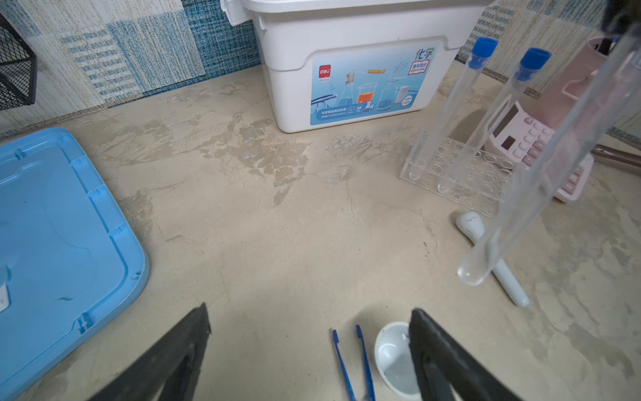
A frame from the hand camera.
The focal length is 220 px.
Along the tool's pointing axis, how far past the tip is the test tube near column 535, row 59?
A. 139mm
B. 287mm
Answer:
A. 139mm
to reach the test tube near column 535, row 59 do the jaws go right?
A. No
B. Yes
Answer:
B. Yes
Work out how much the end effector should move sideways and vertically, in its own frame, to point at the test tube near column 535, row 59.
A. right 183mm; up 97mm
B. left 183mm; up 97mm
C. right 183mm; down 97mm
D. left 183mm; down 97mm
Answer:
A. right 183mm; up 97mm
